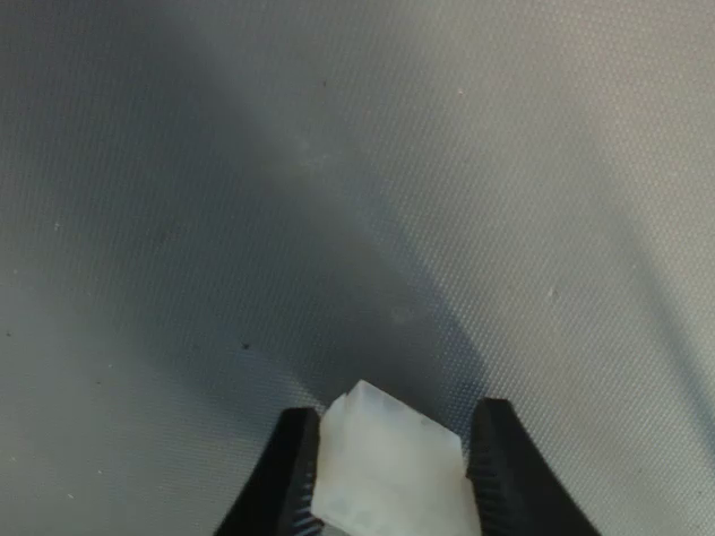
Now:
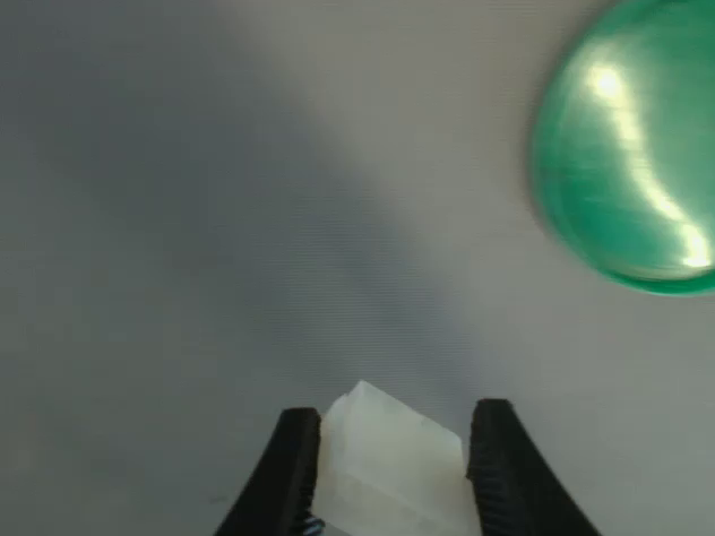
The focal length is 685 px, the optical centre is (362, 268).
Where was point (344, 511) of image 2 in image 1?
moved
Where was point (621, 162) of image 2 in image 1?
out of view
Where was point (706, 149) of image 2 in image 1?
out of view
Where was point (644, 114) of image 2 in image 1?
out of view
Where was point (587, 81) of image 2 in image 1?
out of view
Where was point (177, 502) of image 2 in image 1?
out of view
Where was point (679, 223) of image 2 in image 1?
out of view
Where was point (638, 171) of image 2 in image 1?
out of view
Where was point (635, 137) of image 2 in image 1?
out of view
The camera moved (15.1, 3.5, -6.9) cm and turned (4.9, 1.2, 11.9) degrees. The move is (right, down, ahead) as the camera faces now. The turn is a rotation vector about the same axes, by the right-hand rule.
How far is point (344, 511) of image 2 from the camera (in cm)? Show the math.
In image 1: it moved, so can't triangulate
Estimated depth ≈ 11.1 cm
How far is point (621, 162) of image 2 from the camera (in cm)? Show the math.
In image 1: out of view, so can't triangulate
Estimated depth ≈ 19.0 cm
